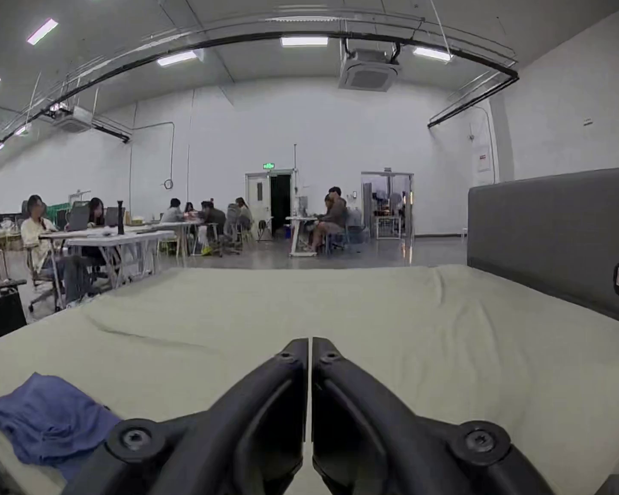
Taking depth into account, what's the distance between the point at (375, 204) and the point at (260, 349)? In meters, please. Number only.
7.30
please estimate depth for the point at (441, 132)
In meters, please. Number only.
6.84
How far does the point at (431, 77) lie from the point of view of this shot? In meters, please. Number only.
6.02
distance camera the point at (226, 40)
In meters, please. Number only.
2.79
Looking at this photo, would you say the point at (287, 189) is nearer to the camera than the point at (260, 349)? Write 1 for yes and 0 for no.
0
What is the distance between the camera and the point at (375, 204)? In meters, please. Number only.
7.36
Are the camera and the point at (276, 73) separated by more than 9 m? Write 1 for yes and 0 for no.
0
